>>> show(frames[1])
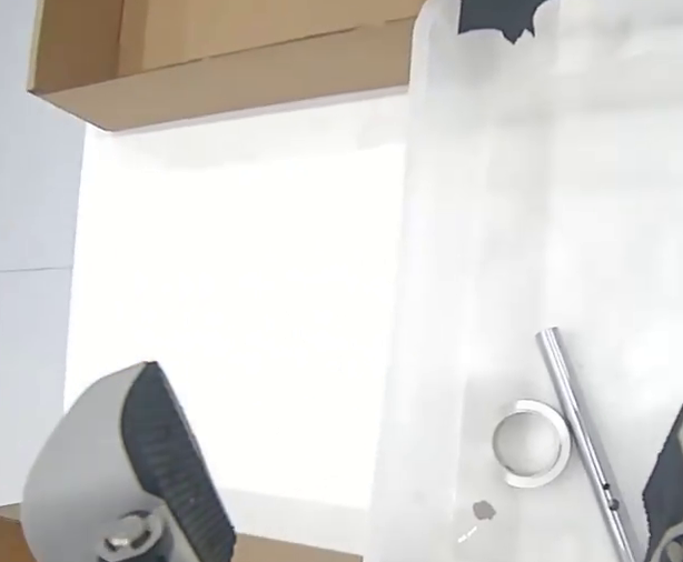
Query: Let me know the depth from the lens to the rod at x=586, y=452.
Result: around 26.5 centimetres
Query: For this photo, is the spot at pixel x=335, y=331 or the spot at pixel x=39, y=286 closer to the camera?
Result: the spot at pixel x=335, y=331
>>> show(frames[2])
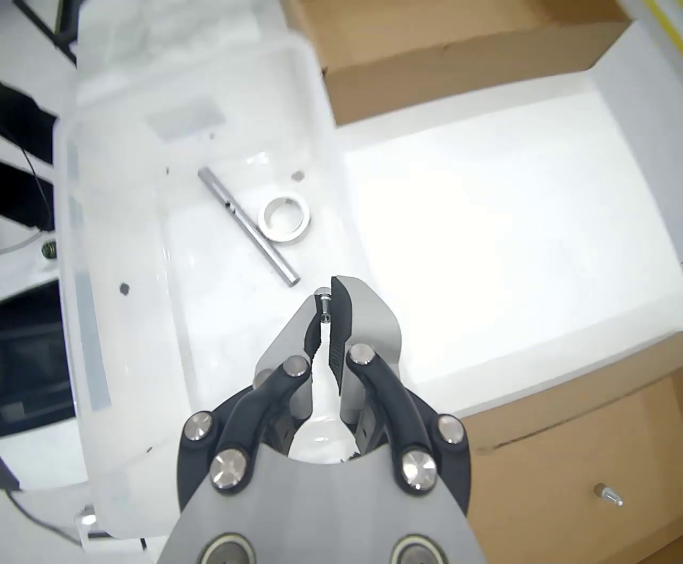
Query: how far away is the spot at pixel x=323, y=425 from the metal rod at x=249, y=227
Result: around 19.5 centimetres
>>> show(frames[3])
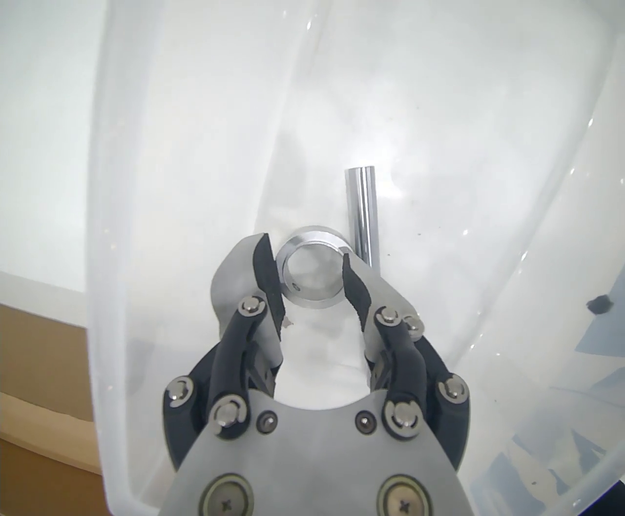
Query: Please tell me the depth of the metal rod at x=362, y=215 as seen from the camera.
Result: around 13.5 centimetres
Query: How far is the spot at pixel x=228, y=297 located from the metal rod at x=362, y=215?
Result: around 8.5 centimetres
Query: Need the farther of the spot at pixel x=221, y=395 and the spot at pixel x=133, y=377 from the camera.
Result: the spot at pixel x=133, y=377
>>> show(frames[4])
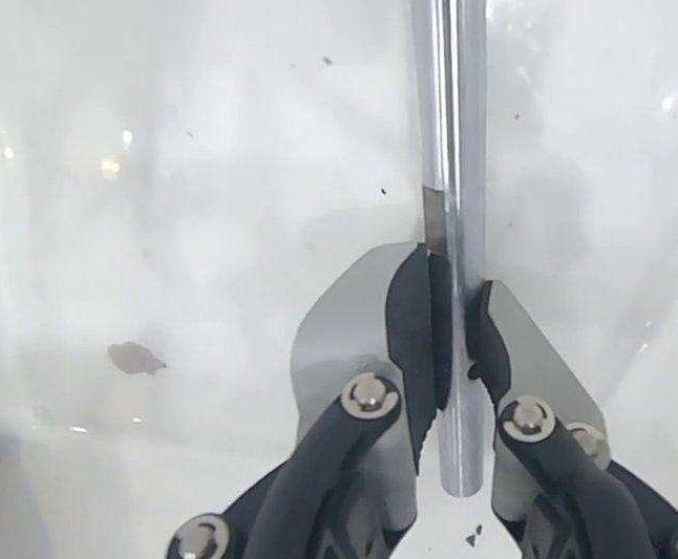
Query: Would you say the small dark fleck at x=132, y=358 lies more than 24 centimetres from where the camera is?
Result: no
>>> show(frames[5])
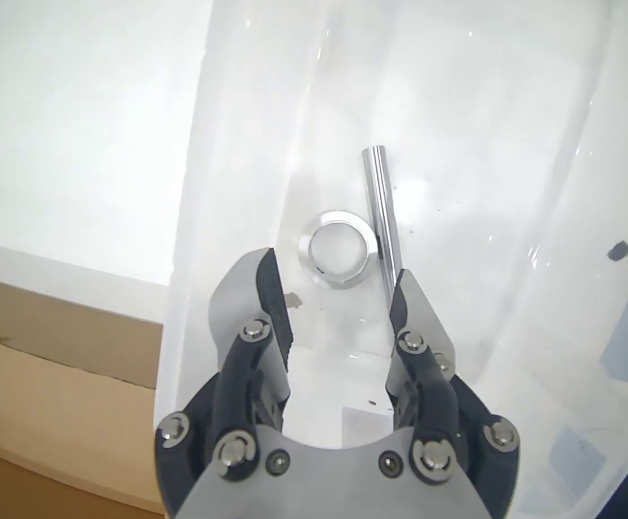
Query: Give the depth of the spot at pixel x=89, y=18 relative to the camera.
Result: around 16.4 centimetres
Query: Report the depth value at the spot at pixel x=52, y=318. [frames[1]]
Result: around 133.9 centimetres
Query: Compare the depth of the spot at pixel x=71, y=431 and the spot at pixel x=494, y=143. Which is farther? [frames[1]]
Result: the spot at pixel x=494, y=143
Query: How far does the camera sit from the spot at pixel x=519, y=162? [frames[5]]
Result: around 16.4 centimetres
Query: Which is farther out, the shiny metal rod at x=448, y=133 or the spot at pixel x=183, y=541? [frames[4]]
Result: the shiny metal rod at x=448, y=133
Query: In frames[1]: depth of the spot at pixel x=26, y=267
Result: around 140.9 centimetres
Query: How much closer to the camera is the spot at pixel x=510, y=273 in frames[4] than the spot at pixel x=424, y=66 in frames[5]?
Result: 2.2 centimetres
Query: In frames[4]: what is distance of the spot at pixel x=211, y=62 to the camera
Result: around 12.0 centimetres
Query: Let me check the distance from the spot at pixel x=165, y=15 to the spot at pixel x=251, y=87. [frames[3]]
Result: around 5.4 centimetres
